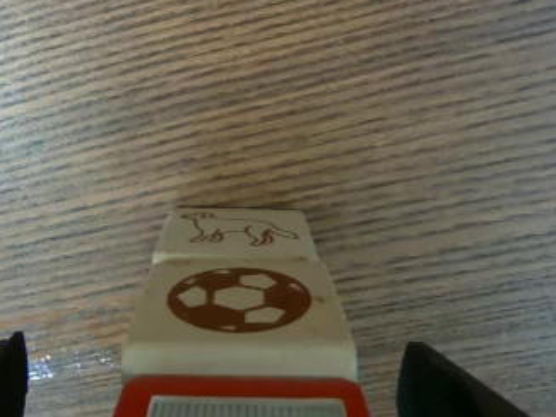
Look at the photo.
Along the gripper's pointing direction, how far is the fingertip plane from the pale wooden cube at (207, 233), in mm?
In the pointing direction, the distance still to close between the jaws and the pale wooden cube at (207, 233) is 25 mm.
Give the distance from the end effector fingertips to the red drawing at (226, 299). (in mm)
The straight-line distance between the gripper tips and the red drawing at (226, 299) is 18 mm.
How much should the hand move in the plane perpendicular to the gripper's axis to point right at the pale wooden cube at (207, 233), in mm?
The alignment correction needed for the pale wooden cube at (207, 233) in the tool frame is 1 mm left and 11 mm up.
